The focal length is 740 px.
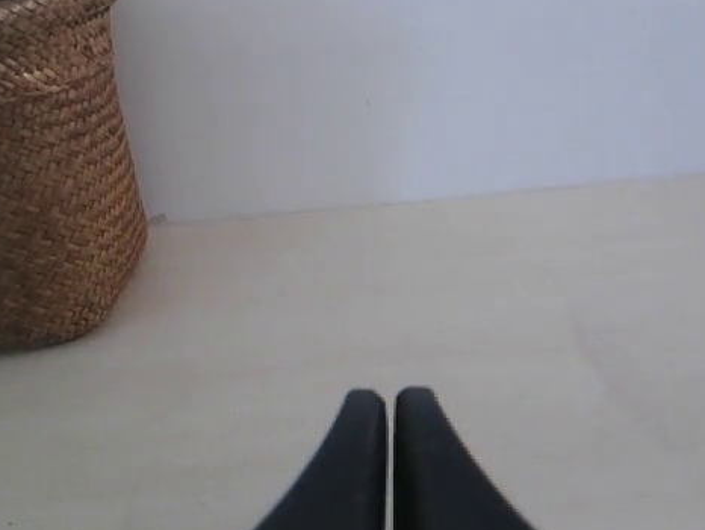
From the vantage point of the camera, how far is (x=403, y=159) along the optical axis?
665 mm

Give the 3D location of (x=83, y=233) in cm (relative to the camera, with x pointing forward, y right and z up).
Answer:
(52.4, -18.3, 2.2)

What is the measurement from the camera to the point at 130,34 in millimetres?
608

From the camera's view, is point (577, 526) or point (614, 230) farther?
point (614, 230)

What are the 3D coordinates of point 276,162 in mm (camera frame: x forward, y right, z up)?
(669, -68, 92)

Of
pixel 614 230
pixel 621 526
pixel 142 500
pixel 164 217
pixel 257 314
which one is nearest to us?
pixel 621 526

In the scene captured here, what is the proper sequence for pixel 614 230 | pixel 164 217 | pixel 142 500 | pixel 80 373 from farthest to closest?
pixel 164 217 > pixel 614 230 > pixel 80 373 > pixel 142 500

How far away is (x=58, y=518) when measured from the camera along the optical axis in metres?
0.404

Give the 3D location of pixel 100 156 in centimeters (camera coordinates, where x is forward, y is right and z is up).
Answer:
(52.4, -17.2, 7.5)

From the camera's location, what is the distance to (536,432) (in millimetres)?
409

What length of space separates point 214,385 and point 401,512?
15.99 inches

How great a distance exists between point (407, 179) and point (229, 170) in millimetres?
161

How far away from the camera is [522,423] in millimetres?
416

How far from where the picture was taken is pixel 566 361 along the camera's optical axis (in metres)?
0.460

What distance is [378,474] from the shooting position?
0.295 ft

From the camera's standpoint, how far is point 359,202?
0.691 meters

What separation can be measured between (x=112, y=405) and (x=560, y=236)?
0.361 meters

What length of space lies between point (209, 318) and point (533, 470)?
272mm

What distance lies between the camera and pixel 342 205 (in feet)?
2.274

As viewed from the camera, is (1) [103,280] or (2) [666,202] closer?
(1) [103,280]

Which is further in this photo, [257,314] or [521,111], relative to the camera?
[521,111]

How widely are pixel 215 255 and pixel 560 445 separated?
0.357 m

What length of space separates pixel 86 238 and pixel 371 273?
8.18 inches
